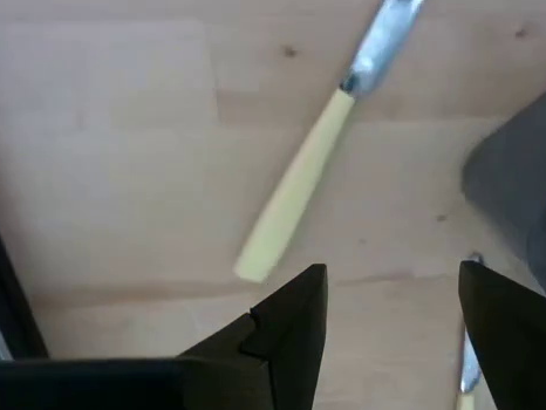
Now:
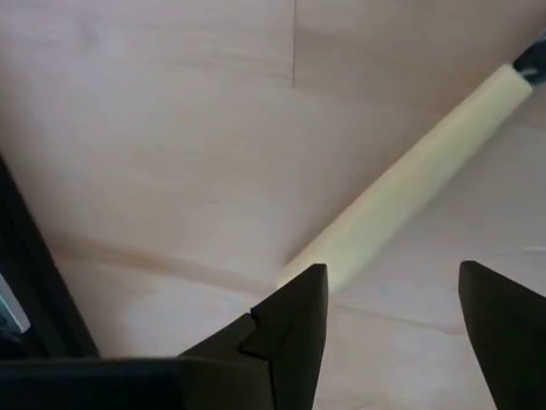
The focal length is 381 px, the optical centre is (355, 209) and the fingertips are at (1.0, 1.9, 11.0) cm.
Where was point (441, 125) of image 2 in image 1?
[312, 131]
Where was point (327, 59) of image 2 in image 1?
[237, 104]
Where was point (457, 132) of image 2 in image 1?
[321, 132]
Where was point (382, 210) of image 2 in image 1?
[291, 193]
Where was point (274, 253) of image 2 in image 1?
[224, 255]
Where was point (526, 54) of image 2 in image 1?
[346, 79]
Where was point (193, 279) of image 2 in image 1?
[164, 299]
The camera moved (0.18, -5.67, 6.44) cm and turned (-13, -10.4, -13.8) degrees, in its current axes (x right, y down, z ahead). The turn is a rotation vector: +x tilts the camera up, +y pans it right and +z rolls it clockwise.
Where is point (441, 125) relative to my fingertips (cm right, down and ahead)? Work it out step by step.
Match in image 1: (312, 131)
Lens distortion: small
Corrected for the turn = (312, 131) rotated by (13, 10.4, 13.8) degrees = (413, 35)
Parallax in y = 35 - 125 = -90 px
Pixels from centre = 35 - 209 = -174 px
Depth = (focal length * move down - pixels from centre * move ahead) / parallax = (381 * (-5.67) - (-174) * 6.44) / (-90) = (-2160.27 - (-1120.56)) / (-90) = -1039.71 / (-90) = 11.6 cm
Right of the camera = (x - centre x) * depth / focal length = (441 - 355) * 11.6 / 381 = 2.6 cm
Down from the camera = (y - centre y) * depth / focal length = (125 - 209) * 11.6 / 381 = -2.6 cm
Offset = (right, down, depth) - fingertips = (2.6, -2.6, 11.6) - (1.0, 1.9, 11.0) = (1.6, -4.5, 0.6) cm
Between the fingers? no
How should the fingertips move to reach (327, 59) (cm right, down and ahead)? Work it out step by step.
Match in image 1: (237, 104)
Lens distortion: small
Corrected for the turn = (237, 104) rotated by (13, 10.4, 13.8) degrees = (342, -10)
Parallax in y = -10 - 59 = -69 px
Pixels from centre = -10 - 209 = -219 px
Depth = (focal length * move down - pixels from centre * move ahead) / parallax = (381 * (-5.67) - (-219) * 6.44) / (-69) = (-2160.27 - (-1410.36)) / (-69) = -749.91 / (-69) = 10.9 cm
Right of the camera = (x - centre x) * depth / focal length = (327 - 355) * 10.9 / 381 = -0.8 cm
Down from the camera = (y - centre y) * depth / focal length = (59 - 209) * 10.9 / 381 = -4.3 cm
Offset = (right, down, depth) - fingertips = (-0.8, -4.3, 10.9) - (1.0, 1.9, 11.0) = (-1.8, -6.2, -0.1) cm
Between the fingers? no
